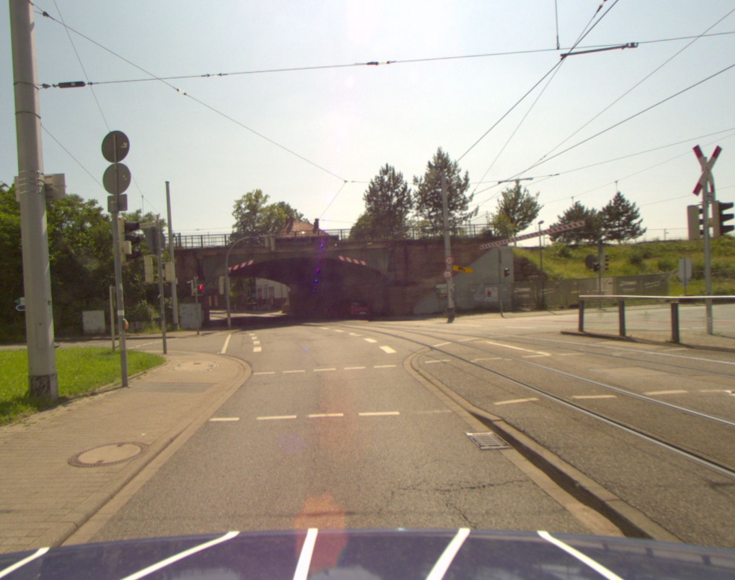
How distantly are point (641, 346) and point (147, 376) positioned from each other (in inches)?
462

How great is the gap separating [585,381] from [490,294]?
26.0 metres

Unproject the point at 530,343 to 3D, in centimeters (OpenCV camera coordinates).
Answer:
(474, 161, 1398)

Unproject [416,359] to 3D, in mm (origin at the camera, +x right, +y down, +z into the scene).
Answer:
(1170, 1777, 11608)

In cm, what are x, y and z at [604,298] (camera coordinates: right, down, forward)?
(1573, 66, 3261)

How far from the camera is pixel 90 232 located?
2379 centimetres

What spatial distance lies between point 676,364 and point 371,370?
5.96m

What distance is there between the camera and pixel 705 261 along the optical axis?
4747 centimetres

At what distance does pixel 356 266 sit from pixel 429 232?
6.26 m

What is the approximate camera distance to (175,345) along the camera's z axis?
18885 millimetres

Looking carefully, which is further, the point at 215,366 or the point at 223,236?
the point at 223,236

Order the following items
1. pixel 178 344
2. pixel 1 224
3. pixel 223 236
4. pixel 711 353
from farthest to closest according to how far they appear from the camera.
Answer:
pixel 223 236
pixel 1 224
pixel 178 344
pixel 711 353

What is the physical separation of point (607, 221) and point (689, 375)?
7247 cm

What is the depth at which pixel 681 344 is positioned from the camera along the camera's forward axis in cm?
1107

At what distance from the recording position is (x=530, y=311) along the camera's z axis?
1267 inches

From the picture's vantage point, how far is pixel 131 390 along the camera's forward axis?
8.06 m

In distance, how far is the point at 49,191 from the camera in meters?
6.43

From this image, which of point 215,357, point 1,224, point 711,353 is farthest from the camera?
point 1,224

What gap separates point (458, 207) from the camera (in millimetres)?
40188

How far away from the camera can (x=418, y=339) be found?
16127 mm

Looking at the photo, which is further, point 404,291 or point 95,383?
point 404,291

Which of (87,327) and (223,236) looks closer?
(87,327)

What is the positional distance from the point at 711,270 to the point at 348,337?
4222 centimetres
